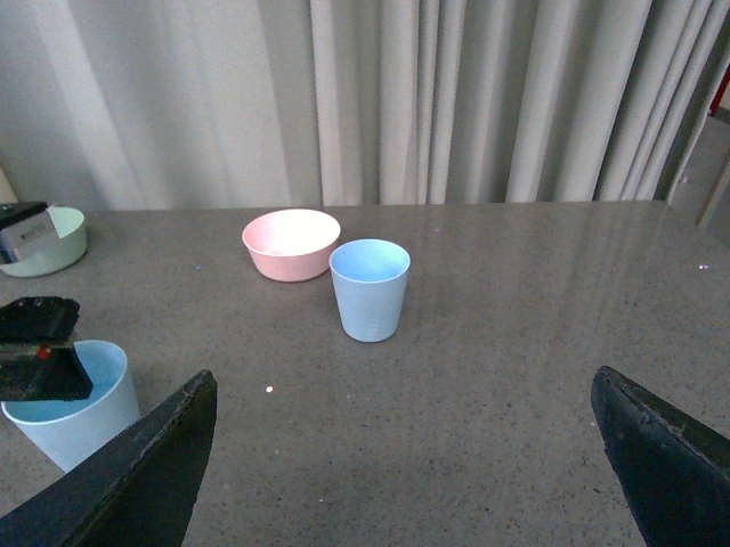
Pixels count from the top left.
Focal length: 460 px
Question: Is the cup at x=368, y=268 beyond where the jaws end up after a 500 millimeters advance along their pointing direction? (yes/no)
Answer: No.

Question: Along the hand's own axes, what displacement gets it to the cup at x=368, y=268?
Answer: 5 millimeters left, 158 millimeters down and 339 millimeters forward.

